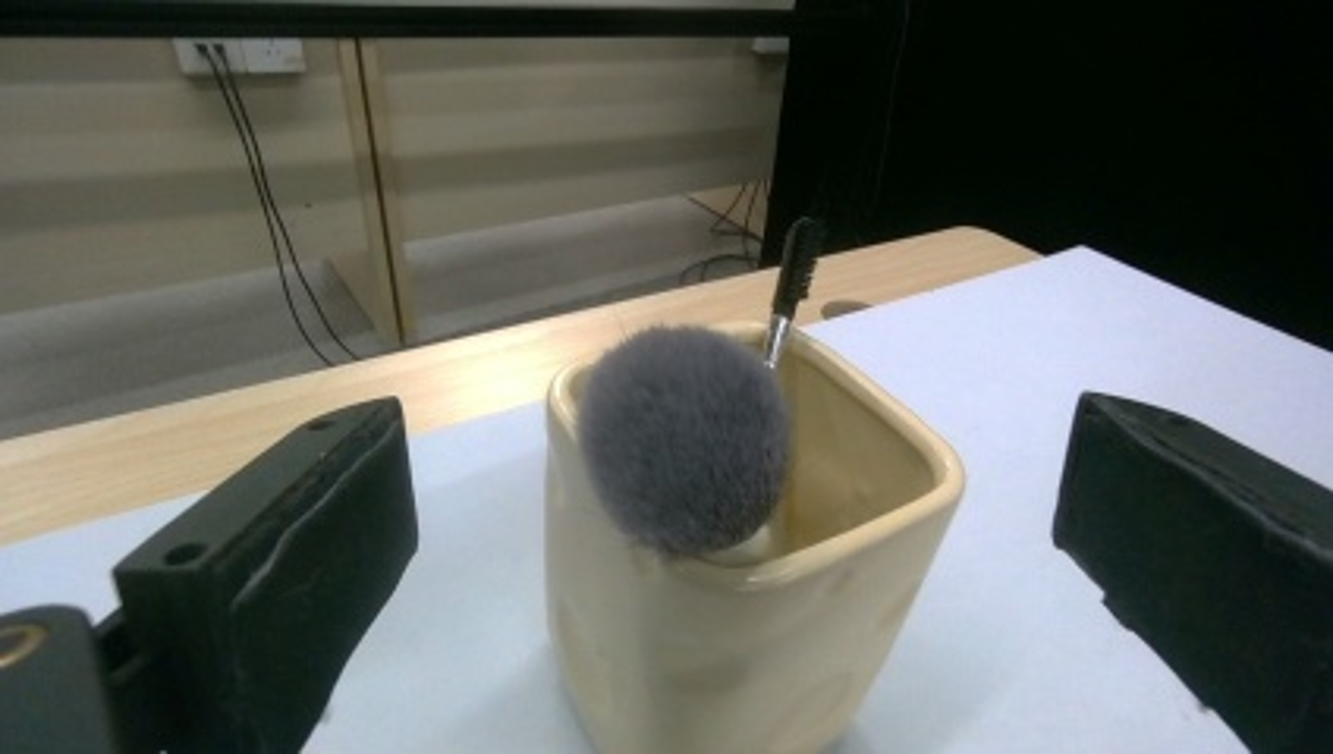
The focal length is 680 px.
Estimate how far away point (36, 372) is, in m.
1.24
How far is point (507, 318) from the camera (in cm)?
162.9
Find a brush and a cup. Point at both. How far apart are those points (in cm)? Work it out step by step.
Brush: pixel (686, 435), depth: about 9.3 cm
Cup: pixel (749, 579), depth: about 12.3 cm
Gap across the image: about 3.1 cm
Depth gap = 12.3 - 9.3 = 3.0 cm
Distance = sqrt(gap across the image^2 + depth gap^2) = sqrt(3.1^2 + 3.0^2) = 4.3 cm
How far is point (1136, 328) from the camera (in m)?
0.46
